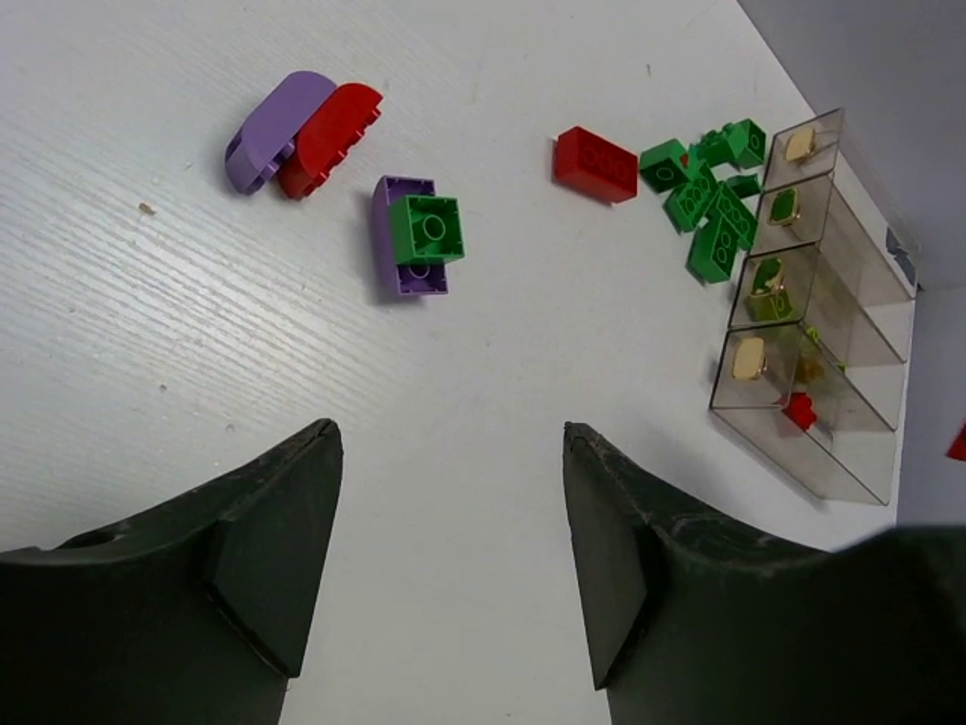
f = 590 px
<question>An arrow drawn on the photo from the green brick @ (x=427, y=237) to the purple brick @ (x=263, y=142) points which way horizontally, right or left?
A: left
B: right</question>
<answer>A</answer>
<question>Suppose a hand presses on the camera-view left side of the purple brick @ (x=263, y=142) and shoves it sideways; will the purple brick @ (x=263, y=142) go toward the gripper or away from the gripper?
A: toward the gripper
B: away from the gripper</question>
<answer>A</answer>
